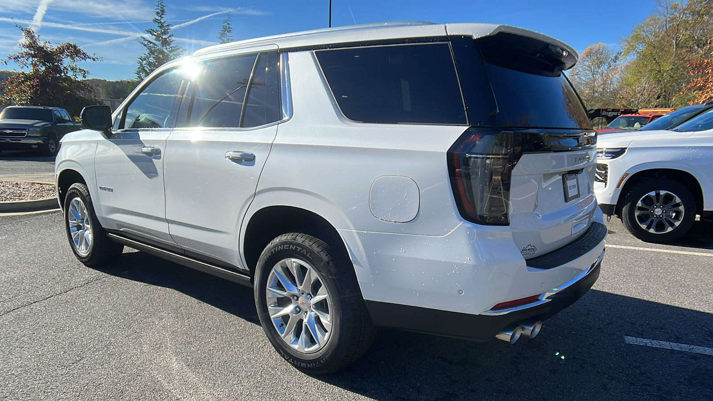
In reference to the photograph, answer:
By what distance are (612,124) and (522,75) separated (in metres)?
11.9

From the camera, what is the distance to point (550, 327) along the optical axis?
3.09m

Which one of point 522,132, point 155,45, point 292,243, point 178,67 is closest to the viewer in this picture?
point 522,132

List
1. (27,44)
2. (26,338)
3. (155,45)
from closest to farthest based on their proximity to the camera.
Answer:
(26,338), (27,44), (155,45)

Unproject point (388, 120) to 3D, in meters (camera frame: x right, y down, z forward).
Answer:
(0.16, -0.40, 2.15)

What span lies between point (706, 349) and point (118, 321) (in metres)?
4.00

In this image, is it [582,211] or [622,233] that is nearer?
[582,211]

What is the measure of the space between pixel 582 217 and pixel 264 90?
2080 millimetres

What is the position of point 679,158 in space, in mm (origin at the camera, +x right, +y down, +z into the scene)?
(3685, -481, 4895)

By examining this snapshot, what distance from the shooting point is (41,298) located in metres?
3.51

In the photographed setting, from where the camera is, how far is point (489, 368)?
2572mm

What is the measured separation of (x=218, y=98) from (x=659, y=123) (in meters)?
5.99

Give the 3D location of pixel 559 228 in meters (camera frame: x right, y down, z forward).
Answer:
(1.07, 0.15, 2.26)

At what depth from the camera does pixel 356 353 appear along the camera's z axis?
2299 mm

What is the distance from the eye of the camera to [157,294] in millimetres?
3637

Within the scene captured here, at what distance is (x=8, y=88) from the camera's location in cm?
2105

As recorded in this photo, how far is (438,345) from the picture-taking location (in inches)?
112

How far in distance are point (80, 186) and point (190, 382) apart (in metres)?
2.67

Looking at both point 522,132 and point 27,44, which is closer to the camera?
point 522,132

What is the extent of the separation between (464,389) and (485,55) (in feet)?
5.80

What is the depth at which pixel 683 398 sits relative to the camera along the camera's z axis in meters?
2.26

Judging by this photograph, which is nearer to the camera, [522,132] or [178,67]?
[522,132]

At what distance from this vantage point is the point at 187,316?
10.6 feet
